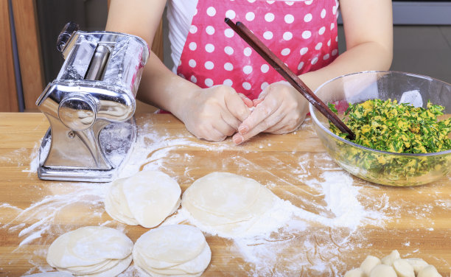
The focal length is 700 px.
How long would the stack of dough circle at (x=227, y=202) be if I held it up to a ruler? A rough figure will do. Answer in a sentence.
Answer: The true length of the stack of dough circle at (x=227, y=202), not its pixel size, is 0.10 m.
